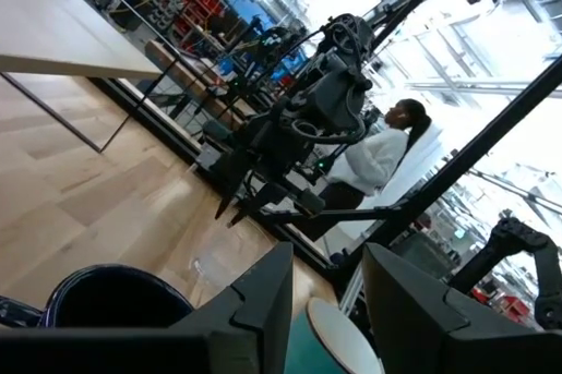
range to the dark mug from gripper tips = 17.9cm
